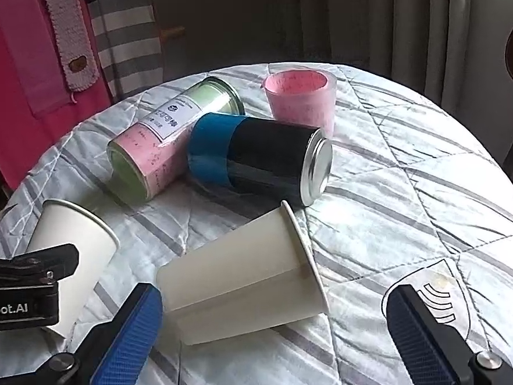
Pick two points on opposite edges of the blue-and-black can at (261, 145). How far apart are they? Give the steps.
Physical span: about 6.2 cm
Edge pixels: (253, 193), (266, 119)
Apparent span = sqrt((266 - 253)^2 + (193 - 119)^2) = 75 px
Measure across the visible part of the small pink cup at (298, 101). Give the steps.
Physical span: about 6.2 cm
Edge pixels: (268, 99), (334, 104)
Apparent span = sqrt((334 - 268)^2 + (104 - 99)^2) = 66 px
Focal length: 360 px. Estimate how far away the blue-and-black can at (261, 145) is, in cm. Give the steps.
Distance from the camera = focal length * physical span / apparent span = 360 * 6.2 / 75 = 29.8 cm
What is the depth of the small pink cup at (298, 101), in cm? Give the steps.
Distance from the camera = focal length * physical span / apparent span = 360 * 6.2 / 66 = 33.8 cm
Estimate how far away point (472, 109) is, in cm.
81.0
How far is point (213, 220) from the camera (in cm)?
30.1
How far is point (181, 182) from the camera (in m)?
0.345
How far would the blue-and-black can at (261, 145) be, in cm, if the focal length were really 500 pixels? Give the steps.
Distance from the camera = focal length * physical span / apparent span = 500 * 6.2 / 75 = 41.3 cm
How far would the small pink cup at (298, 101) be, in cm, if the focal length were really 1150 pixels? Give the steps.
Distance from the camera = focal length * physical span / apparent span = 1150 * 6.2 / 66 = 108.0 cm
